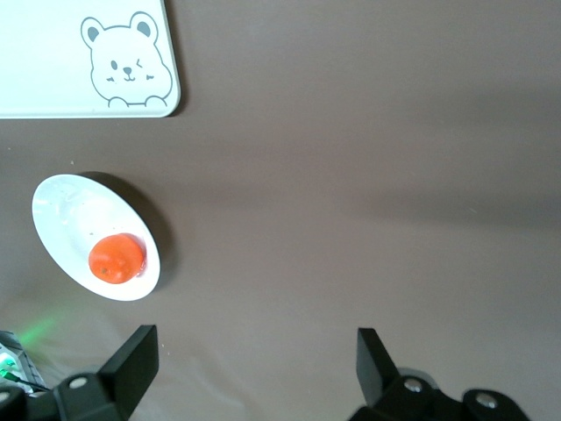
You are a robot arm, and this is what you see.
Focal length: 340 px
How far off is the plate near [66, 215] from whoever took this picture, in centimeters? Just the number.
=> 54.0
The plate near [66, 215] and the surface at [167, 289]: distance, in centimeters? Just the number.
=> 20.1
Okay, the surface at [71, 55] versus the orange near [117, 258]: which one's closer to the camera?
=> surface at [71, 55]
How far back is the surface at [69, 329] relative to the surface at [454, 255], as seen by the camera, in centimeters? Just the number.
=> 32.8
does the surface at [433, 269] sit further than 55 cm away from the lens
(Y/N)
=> N.
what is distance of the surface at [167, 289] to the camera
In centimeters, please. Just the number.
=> 57.0
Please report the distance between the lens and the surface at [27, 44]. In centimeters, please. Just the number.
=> 42.5
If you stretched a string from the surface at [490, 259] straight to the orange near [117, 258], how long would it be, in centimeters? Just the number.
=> 49.3
